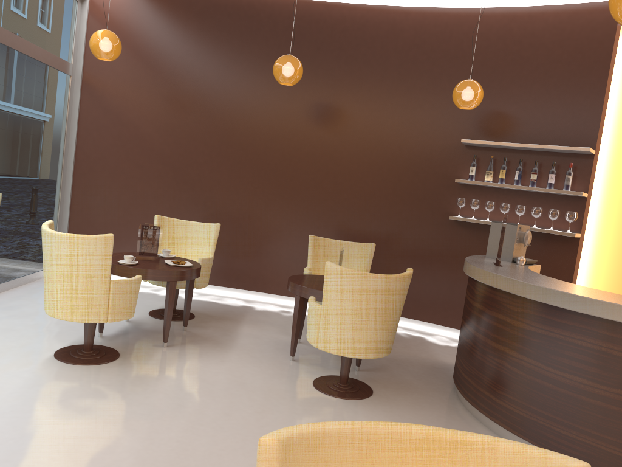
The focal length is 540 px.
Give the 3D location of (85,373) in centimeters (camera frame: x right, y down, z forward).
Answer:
(-162, 100, 387)

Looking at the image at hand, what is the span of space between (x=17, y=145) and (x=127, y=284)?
2.71m

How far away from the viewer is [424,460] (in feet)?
4.27

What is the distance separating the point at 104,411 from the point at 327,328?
1.57m

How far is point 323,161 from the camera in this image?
6735 mm

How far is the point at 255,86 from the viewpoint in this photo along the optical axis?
677cm

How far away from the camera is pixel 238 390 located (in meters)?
3.93

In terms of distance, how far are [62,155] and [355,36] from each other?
154 inches

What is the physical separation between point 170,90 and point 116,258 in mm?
2875

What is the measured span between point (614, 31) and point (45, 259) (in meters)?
5.70

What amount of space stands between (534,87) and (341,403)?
410 centimetres

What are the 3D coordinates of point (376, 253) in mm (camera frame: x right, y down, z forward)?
(807, 251, 6658)

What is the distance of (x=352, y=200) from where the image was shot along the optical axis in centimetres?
670

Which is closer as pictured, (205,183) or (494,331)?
(494,331)

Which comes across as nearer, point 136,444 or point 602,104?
point 136,444

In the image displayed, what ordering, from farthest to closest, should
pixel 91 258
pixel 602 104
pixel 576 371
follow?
pixel 602 104 > pixel 91 258 > pixel 576 371

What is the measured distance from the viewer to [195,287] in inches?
217

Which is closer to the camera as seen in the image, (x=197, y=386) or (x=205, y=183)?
(x=197, y=386)

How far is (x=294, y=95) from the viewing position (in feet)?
22.1

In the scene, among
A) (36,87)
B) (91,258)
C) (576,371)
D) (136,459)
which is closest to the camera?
(136,459)

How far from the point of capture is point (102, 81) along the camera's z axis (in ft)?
22.3

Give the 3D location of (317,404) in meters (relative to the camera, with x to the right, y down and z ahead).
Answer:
(0.05, 1.22, 3.85)

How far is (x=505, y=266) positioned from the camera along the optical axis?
439cm
